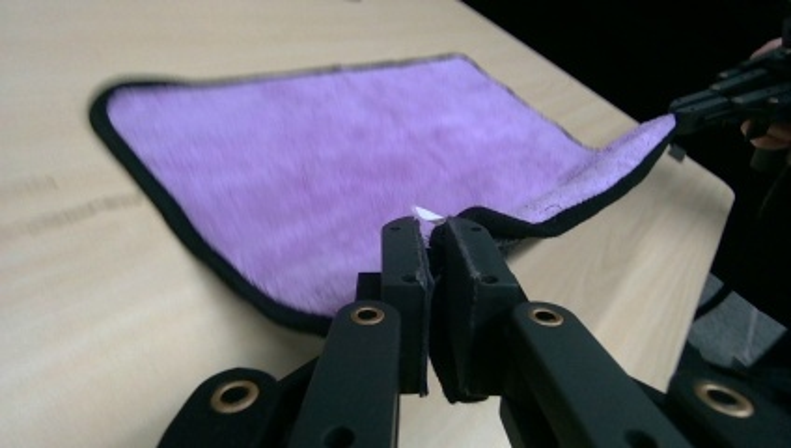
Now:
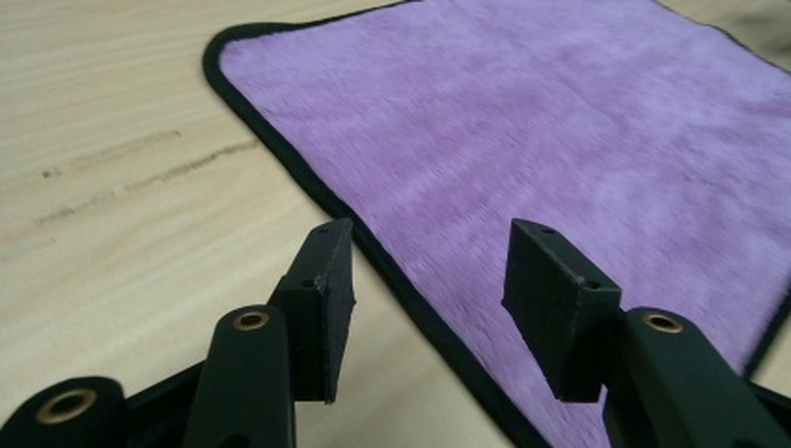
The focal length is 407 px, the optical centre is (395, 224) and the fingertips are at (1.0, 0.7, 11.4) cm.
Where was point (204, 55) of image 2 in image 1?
[92, 105]
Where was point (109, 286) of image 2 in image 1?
out of view
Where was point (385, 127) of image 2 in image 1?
[265, 184]
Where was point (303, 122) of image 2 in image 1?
[187, 175]
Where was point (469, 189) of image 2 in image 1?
[335, 241]
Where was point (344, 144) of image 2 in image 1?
[223, 197]
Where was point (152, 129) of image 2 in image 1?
[22, 173]
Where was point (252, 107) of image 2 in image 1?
[137, 158]
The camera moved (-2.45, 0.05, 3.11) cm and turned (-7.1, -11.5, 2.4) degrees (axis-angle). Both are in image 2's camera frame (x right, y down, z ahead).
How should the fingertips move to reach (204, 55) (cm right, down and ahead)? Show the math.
In image 1: (92, 105)
Lens distortion: small, but the parallax is too slight for a reliable depth
Depth by eye ≈ 23.6 cm
Right of the camera ≈ -11.2 cm
Down from the camera ≈ -9.9 cm
From the fingertips = (right, down, depth) - fingertips = (-11.2, -9.9, 23.6) - (1.0, 0.7, 11.4) = (-12.2, -10.6, 12.2) cm
Between the fingers? no
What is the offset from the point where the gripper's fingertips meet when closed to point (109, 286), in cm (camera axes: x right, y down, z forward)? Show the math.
In image 1: out of view, so can't triangulate
Depth by eye ≈ 14.9 cm
Right of the camera = (x - centre x) · depth / focal length = (109 - 395) · 14.9 / 407 = -10.5 cm
Down from the camera = (y - centre y) · depth / focal length = (286 - 224) · 14.9 / 407 = 2.3 cm
From the fingertips = (right, down, depth) - fingertips = (-10.5, 2.3, 14.9) - (1.0, 0.7, 11.4) = (-11.5, 1.6, 3.5) cm
Between the fingers? no
